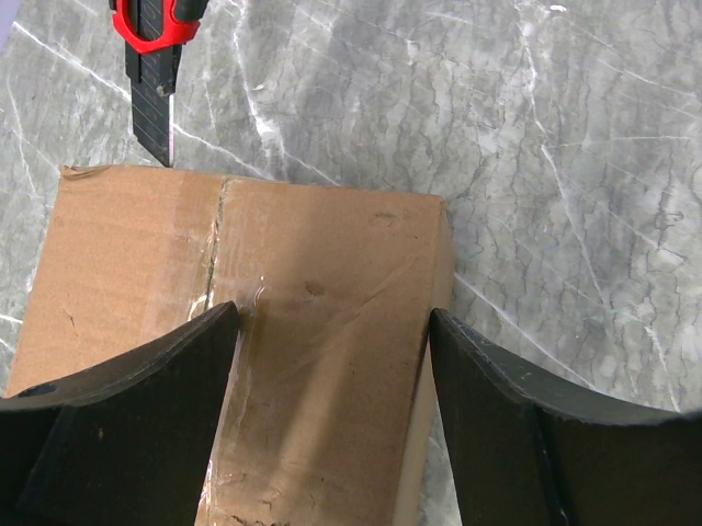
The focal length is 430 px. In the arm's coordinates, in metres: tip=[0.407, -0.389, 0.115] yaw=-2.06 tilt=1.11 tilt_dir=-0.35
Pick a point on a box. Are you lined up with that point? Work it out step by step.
Box: pixel (335, 274)
Where the gripper would land if it went straight down: (332, 316)
Gap right in the image ≈ 0.003 m
Gap up in the image ≈ 0.013 m
Image right, in the arm's axes = (cos(yaw), sin(yaw)) = (cos(-2.06), sin(-2.06)) = (-0.470, -0.883)
Image up, in the arm's axes = (-sin(yaw), cos(yaw)) = (0.883, -0.470)
Move = gap right · image right + gap up · image up = 0.003 · (-0.470, -0.883) + 0.013 · (0.883, -0.470) = (0.010, -0.009) m
Goal = tip + move = (0.407, -0.389) + (0.010, -0.009) = (0.417, -0.398) m
Length of the move = √(0.010² + (-0.009)²) = 0.013 m
Lined up (within 0.02 m)? 0.013 < 0.02, so yes
